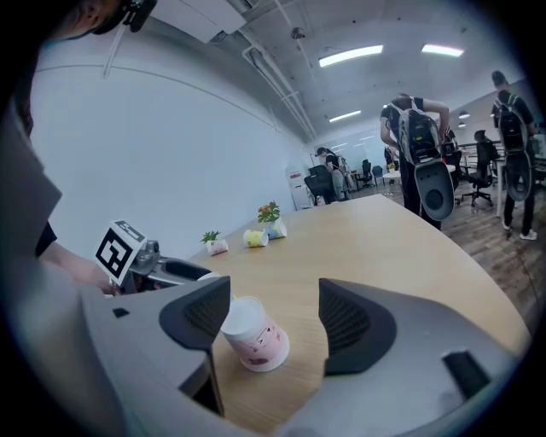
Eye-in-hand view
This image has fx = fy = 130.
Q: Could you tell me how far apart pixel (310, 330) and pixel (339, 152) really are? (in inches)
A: Roughly 226.6 in.
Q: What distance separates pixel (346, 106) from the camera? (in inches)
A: Approximately 142.9 in.
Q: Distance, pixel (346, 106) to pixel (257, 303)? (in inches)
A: My estimate is 243.6 in.
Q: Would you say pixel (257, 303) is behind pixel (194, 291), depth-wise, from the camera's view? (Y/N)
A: Y
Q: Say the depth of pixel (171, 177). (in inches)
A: 25.2 in.
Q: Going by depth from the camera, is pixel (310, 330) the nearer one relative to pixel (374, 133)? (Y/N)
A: Y
